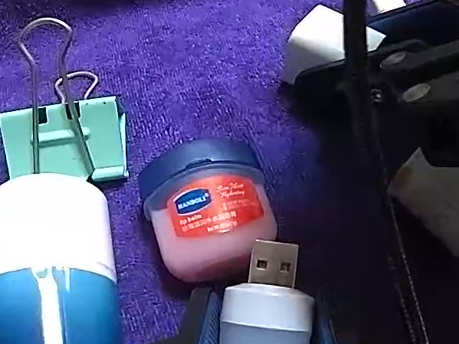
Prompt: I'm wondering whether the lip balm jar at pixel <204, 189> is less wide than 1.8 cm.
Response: No

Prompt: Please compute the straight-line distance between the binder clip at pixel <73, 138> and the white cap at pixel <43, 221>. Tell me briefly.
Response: Looks like 4.5 cm.

